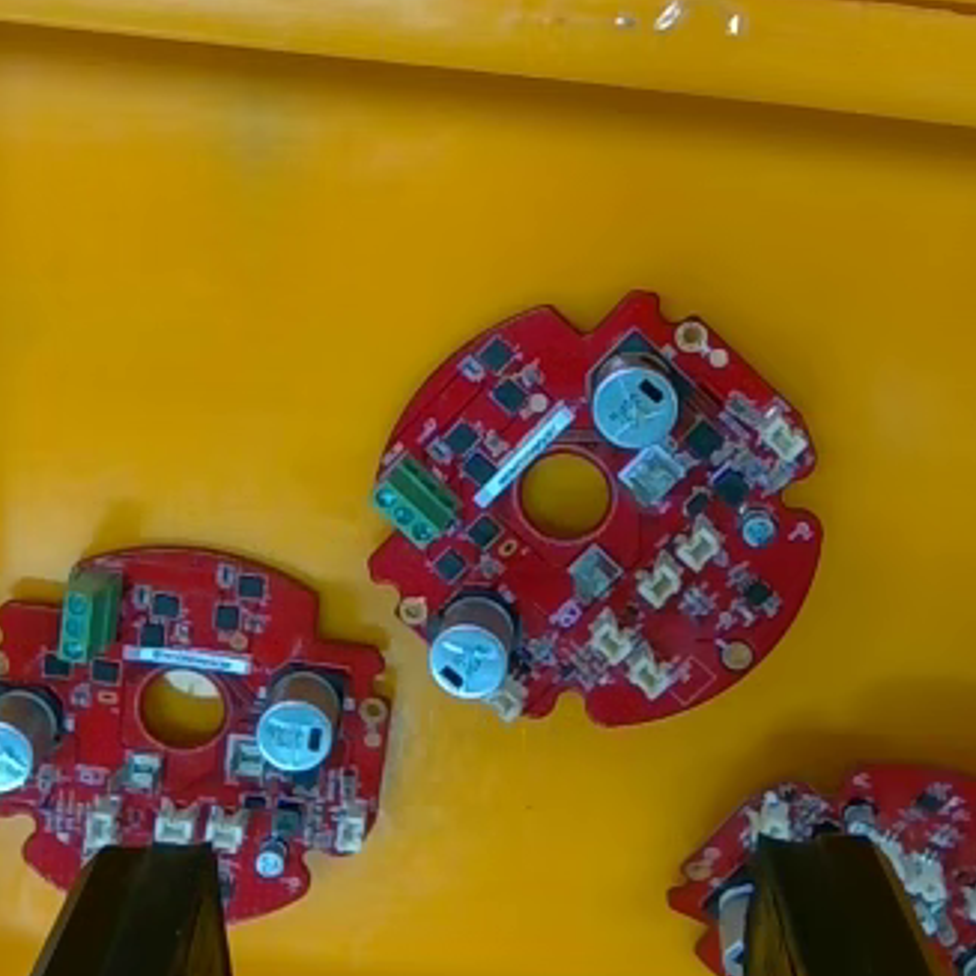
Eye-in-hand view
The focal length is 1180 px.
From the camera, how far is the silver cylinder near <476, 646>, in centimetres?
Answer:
23.7 cm or so.
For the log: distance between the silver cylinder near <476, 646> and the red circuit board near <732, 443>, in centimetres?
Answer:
approx 6.6 cm
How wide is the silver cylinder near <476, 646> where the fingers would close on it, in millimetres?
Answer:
Looks like 16 mm.
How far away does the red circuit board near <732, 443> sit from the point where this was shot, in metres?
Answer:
About 0.237 m.
